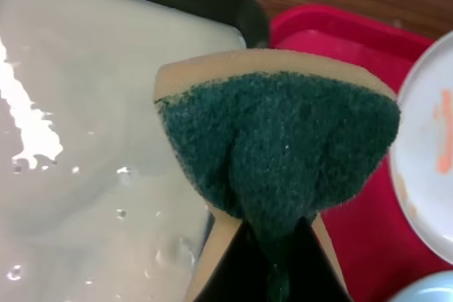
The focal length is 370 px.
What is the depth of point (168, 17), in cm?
25.1
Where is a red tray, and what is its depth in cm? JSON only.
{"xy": [384, 257], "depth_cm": 26.9}
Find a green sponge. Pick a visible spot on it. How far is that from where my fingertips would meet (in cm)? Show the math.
Where the fingertips would meet: pixel (273, 237), depth ≈ 9.5 cm
Green sponge: pixel (280, 134), depth ≈ 7.7 cm
Forward = object depth − fingertip depth = 7.7 − 9.5 = -1.8 cm
Right of the fingertips ≈ 0.2 cm
Down from the fingertips ≈ -2.8 cm
Distance = √(forward² + right² + down²) = √((-1.8)² + 0.2² + (-2.8)²) = 3.3 cm
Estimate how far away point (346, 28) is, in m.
0.275
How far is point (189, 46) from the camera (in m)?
0.252
